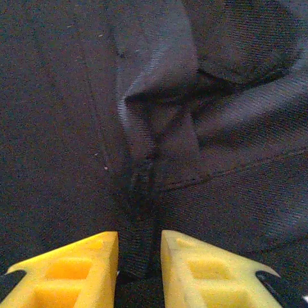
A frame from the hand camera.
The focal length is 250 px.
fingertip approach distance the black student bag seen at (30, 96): 7.1 centimeters
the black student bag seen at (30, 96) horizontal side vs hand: Left
